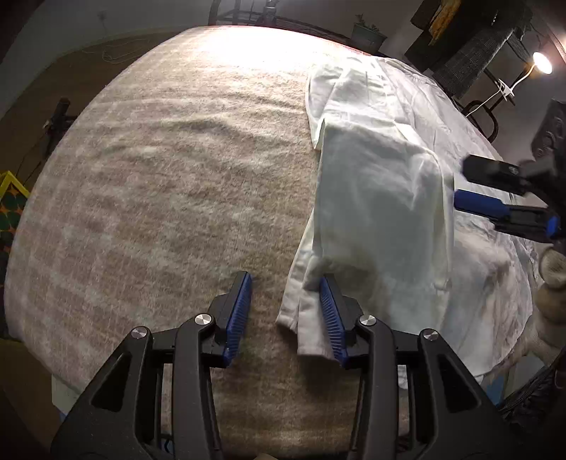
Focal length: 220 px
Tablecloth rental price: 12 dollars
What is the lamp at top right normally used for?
Giving light
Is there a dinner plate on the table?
No, there isn't.
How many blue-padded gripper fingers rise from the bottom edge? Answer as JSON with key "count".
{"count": 2}
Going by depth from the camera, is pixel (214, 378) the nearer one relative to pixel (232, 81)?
Yes.
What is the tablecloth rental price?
The tablecloth rental price is 12 dollars.
